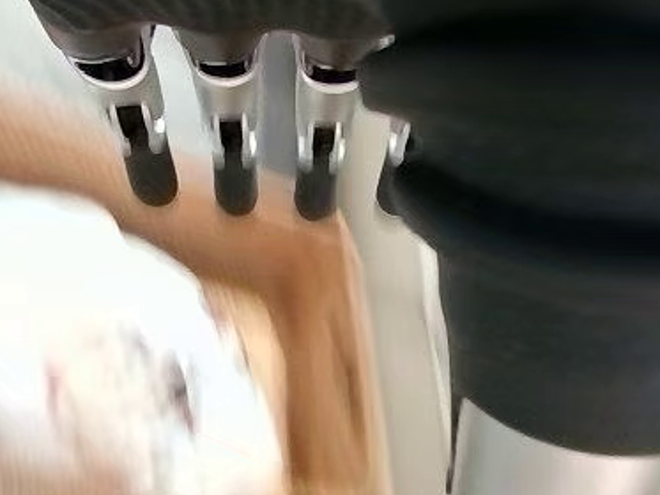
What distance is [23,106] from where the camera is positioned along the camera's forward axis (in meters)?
0.419

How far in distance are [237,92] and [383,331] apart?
14.69 inches

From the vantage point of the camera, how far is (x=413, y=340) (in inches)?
19.90

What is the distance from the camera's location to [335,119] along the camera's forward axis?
16.4cm

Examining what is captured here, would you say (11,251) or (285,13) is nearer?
(285,13)

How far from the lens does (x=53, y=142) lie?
44.2 cm

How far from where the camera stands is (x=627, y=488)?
0.240 feet

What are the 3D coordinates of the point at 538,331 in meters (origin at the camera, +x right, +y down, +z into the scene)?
(0.024, 0.010, 0.067)

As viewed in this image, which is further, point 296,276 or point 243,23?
point 296,276

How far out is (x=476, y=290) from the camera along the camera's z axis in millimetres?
70

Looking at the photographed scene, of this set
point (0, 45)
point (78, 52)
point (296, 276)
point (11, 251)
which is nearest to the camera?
point (78, 52)

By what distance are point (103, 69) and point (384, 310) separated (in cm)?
41.7

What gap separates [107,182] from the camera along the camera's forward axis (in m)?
0.481

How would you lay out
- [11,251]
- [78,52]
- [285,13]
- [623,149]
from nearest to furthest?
[623,149], [285,13], [78,52], [11,251]

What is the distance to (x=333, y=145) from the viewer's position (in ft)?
0.568

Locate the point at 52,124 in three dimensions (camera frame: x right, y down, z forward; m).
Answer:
(-0.220, -0.097, 0.433)

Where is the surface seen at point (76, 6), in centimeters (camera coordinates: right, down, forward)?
(-4.0, -3.7, 8.8)

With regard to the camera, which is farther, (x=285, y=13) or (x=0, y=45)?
(x=0, y=45)

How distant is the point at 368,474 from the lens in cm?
40.6

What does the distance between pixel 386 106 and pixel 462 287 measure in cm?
2.4

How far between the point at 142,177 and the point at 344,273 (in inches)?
14.22

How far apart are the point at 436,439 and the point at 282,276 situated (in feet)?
0.744
